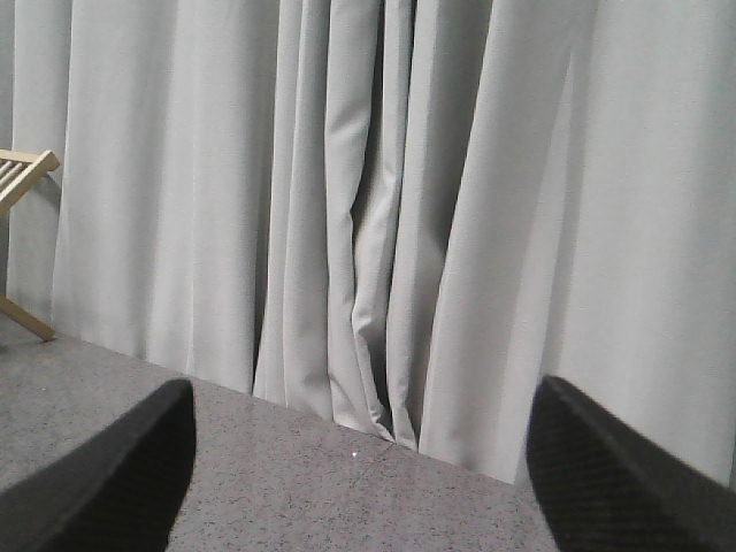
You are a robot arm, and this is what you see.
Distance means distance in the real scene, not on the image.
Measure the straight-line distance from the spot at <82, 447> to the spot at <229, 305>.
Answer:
652 millimetres
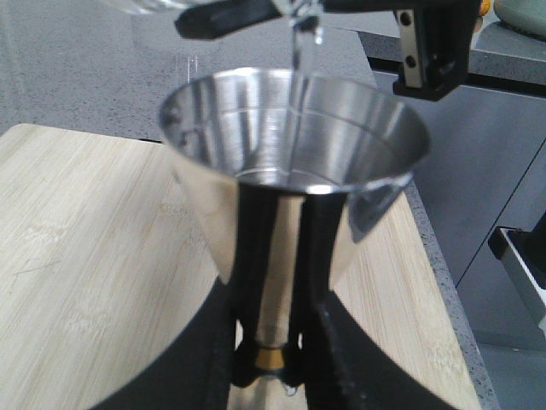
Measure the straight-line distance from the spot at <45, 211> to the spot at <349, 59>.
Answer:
451 millimetres
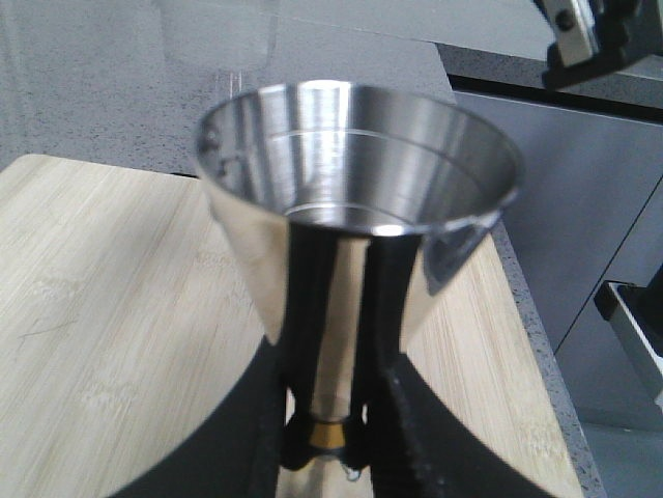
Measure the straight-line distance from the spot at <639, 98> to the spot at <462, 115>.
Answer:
742 millimetres
